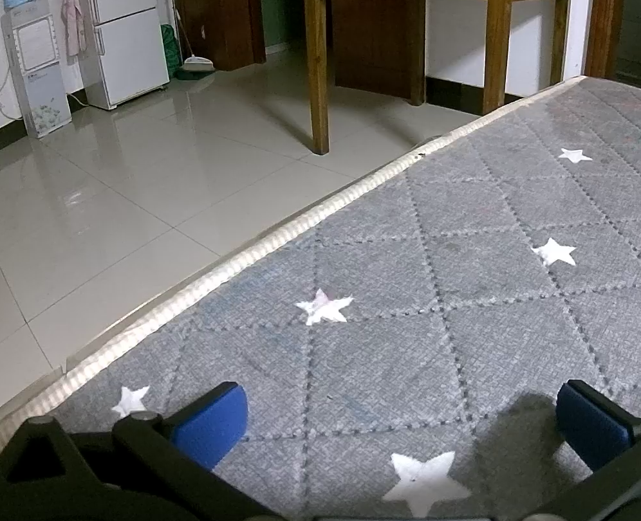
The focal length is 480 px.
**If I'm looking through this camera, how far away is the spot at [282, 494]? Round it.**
13 cm

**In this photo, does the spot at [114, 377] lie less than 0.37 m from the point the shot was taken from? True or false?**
true

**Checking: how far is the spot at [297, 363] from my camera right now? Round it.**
17 cm

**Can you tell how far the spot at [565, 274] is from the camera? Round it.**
19 cm

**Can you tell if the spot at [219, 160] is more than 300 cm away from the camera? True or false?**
false

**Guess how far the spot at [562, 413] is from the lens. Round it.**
12 cm

